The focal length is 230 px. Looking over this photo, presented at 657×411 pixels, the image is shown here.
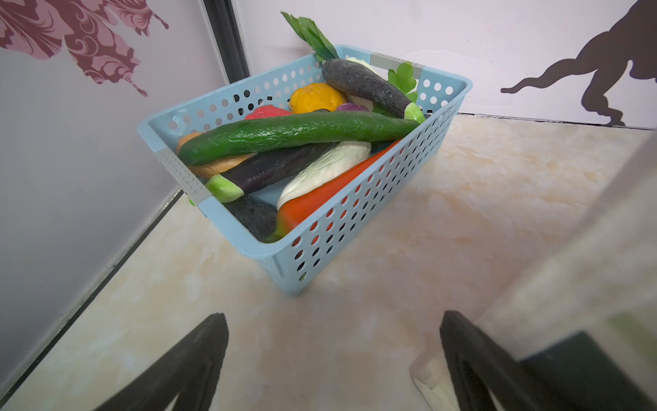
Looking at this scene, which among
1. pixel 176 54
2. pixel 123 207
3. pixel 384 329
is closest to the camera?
pixel 384 329

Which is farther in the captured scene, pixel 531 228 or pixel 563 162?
pixel 563 162

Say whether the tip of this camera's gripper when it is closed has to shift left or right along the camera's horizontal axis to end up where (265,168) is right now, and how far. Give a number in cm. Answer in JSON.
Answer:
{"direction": "left", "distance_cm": 6.1}

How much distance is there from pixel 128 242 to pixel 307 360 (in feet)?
0.895

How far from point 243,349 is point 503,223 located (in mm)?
259

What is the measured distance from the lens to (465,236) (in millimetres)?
223

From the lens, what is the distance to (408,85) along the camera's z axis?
27.0cm

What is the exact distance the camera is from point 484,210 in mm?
244

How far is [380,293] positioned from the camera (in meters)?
0.190

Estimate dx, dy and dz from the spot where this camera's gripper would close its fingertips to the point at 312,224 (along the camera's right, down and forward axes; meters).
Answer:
(-0.011, -0.034, 0.049)

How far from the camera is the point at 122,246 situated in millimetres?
280

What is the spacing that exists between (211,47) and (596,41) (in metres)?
0.577

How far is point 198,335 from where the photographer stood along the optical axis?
0.252 ft

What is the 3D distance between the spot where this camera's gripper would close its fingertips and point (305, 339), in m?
0.091

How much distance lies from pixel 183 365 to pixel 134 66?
1.107 feet

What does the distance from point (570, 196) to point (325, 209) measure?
290mm

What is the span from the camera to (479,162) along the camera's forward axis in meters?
0.295

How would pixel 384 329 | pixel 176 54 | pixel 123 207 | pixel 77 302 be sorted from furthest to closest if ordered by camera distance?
pixel 176 54 > pixel 123 207 > pixel 77 302 > pixel 384 329

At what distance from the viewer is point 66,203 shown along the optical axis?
22.6 centimetres

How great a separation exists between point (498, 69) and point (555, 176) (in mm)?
189

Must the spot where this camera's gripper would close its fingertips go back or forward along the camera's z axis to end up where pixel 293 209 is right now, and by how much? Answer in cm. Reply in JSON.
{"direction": "forward", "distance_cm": 7.5}

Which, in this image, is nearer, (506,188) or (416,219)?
(416,219)

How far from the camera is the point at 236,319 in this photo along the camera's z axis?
17.9 cm

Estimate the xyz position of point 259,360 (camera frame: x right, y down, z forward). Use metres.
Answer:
(-0.051, 0.108, 0.161)

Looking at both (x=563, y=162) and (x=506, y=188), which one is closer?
(x=506, y=188)

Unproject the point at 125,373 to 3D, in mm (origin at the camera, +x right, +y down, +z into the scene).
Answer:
(-143, 115, 159)

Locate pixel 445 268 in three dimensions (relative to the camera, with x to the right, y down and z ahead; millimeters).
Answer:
(100, 60, 203)
